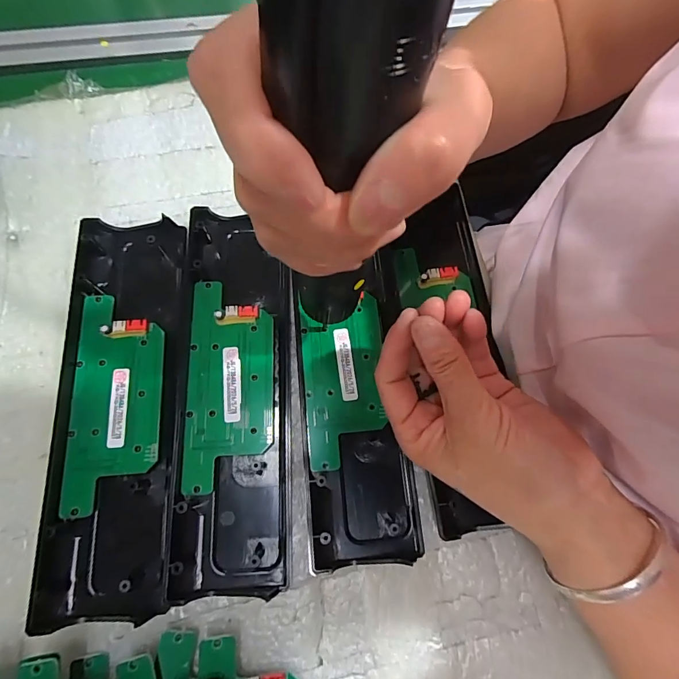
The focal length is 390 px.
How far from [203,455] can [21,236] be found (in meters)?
0.214

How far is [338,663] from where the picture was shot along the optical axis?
0.226 meters

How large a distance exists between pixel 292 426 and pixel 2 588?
186 mm

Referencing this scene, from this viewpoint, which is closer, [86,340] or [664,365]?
[664,365]

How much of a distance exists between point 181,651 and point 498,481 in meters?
0.193

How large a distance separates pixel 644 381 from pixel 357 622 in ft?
0.657

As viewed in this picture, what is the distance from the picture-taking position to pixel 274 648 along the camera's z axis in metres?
0.224

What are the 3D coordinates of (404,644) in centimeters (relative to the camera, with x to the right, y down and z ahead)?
(3.7, 17.7, 22.9)

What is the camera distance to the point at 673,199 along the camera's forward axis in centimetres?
13.4

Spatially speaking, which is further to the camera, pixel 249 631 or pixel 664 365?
pixel 249 631

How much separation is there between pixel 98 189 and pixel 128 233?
52 millimetres

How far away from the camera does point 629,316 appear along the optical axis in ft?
0.533

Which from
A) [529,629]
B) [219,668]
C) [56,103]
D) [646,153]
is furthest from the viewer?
[56,103]

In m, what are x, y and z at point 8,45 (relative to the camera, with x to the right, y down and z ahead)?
(-0.289, -0.257, 0.345)

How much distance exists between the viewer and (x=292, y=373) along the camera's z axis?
0.901 feet

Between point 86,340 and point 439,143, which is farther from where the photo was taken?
point 86,340

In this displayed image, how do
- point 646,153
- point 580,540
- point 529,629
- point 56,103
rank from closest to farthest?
point 646,153 < point 580,540 < point 529,629 < point 56,103

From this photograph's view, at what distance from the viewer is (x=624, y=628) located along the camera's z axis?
181 millimetres

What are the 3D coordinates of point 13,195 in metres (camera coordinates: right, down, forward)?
(-0.246, -0.108, 0.297)

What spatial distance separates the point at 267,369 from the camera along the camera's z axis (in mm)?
264

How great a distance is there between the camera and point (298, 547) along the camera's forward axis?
0.242 meters

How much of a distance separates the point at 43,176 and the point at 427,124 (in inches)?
13.06

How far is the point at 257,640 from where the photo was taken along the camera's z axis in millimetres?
224
